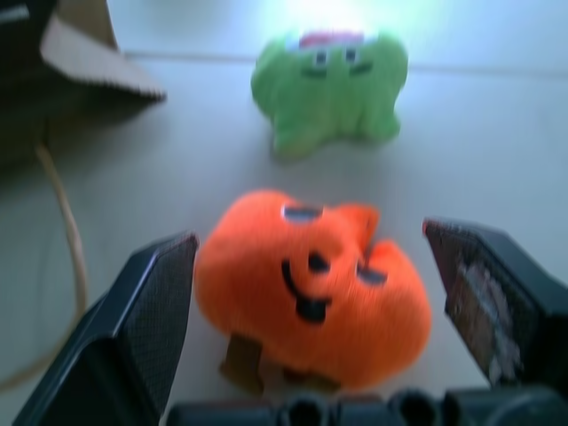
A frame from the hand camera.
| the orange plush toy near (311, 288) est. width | 8.2 cm |
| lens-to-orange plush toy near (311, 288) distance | 11.4 cm |
